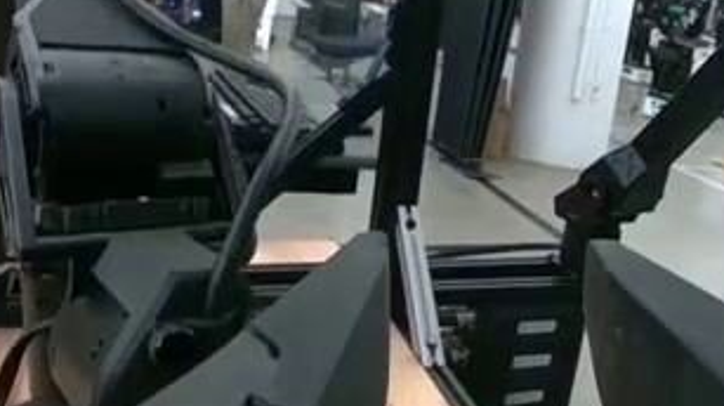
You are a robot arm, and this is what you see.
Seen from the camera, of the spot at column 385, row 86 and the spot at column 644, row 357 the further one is the spot at column 385, row 86.
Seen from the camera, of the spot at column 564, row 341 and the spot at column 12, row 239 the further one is the spot at column 564, row 341.
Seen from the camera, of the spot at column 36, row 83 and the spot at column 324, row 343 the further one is the spot at column 36, row 83.
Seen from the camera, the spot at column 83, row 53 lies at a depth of 271 mm.
